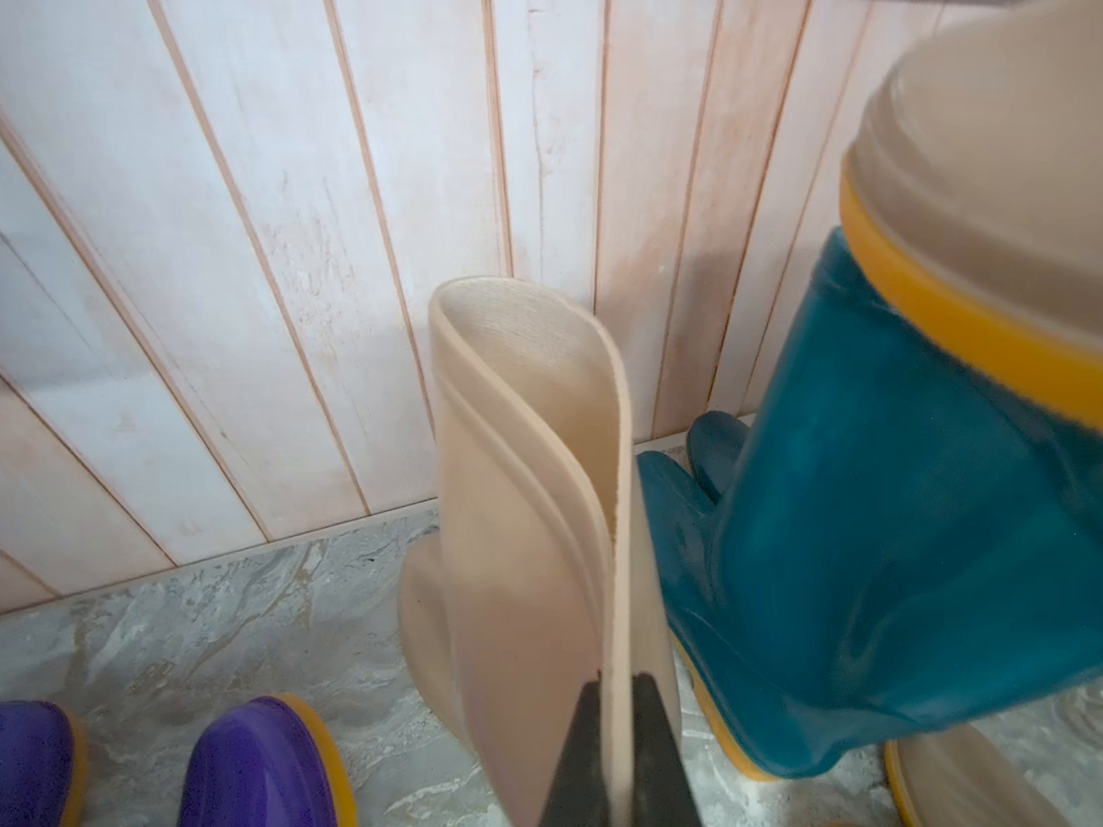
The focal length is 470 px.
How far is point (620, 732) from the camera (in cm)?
6.9
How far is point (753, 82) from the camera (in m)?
0.312
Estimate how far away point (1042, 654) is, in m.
0.134
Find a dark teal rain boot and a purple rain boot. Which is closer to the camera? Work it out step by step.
Dark teal rain boot: pixel (931, 555), depth ≈ 16.3 cm
Purple rain boot: pixel (267, 783), depth ≈ 21.6 cm
Comparison: 16.3 < 21.6
Answer: dark teal rain boot
